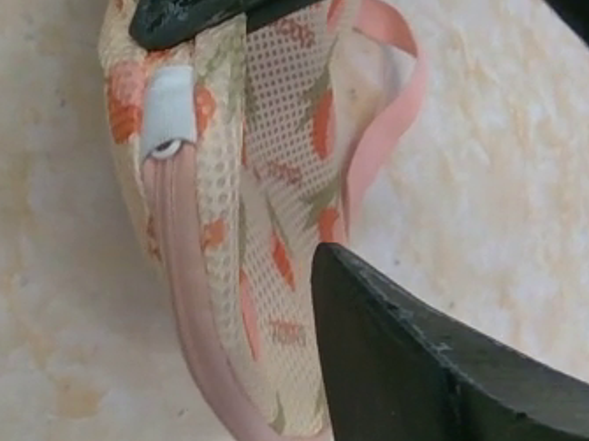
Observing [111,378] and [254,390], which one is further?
[111,378]

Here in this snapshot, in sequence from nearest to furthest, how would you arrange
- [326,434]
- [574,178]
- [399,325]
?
[399,325]
[326,434]
[574,178]

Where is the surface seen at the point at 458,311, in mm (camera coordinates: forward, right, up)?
(430, 85, -48)

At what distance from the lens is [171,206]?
0.164 meters

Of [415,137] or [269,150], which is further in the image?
[415,137]

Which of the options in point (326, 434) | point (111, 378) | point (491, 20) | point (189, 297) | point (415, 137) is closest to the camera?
point (189, 297)

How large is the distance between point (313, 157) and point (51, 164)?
0.324 feet

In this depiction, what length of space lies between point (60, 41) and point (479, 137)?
26.2cm

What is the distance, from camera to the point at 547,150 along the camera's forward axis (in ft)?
1.649

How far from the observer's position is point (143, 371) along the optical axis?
0.299 meters

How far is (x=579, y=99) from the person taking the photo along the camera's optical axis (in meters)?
0.534

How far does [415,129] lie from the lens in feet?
1.383

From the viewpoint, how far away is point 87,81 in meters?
0.292

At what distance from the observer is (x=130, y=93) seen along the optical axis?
0.176 metres

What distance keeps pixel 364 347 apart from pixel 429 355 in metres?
0.019

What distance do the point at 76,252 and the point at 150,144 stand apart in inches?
5.14

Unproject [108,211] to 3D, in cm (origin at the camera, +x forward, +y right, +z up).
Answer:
(29.4, -7.4, 0.3)

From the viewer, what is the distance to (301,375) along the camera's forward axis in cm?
22.4

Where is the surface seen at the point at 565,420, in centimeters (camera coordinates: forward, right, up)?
(7.7, 2.5, -1.9)

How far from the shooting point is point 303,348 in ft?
0.766

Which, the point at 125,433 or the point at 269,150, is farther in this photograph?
the point at 125,433

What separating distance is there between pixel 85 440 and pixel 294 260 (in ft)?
0.345

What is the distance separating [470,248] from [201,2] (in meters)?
0.298
